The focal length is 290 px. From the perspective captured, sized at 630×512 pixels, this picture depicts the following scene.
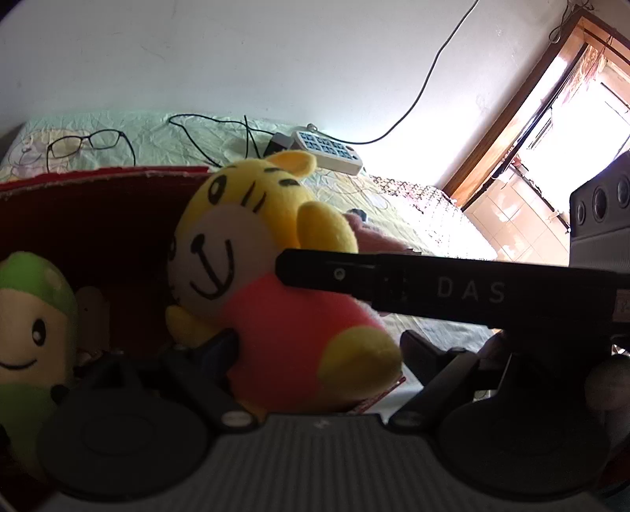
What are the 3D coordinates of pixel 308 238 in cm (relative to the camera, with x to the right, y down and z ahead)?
(-0.8, -1.1, 14.1)

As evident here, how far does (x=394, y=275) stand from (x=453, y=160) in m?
1.433

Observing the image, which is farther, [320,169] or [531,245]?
[531,245]

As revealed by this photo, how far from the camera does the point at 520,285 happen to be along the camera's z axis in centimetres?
6.1

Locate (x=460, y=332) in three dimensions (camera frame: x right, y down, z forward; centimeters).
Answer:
(22.0, 11.5, 43.1)

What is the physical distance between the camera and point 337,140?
63.6cm

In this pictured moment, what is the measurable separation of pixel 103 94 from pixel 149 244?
1.420ft

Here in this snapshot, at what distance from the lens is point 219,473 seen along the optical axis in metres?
0.041

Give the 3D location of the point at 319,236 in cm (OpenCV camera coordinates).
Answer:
(-0.2, -1.2, 14.0)

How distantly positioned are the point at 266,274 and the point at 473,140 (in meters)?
1.456

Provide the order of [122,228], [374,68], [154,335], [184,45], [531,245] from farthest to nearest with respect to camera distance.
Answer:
[531,245], [374,68], [184,45], [154,335], [122,228]

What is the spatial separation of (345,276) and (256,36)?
1.926ft

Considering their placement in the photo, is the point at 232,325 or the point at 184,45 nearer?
the point at 232,325

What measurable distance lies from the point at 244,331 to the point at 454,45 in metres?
1.024

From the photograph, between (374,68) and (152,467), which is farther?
(374,68)

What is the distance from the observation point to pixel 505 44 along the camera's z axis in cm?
74.7

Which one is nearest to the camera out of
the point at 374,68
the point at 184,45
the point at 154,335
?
the point at 154,335

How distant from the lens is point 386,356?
11.8 cm

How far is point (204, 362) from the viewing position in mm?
97

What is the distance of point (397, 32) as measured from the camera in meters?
0.579

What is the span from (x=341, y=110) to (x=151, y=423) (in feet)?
2.700

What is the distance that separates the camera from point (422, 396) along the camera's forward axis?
0.228ft

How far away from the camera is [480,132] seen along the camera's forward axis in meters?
1.186
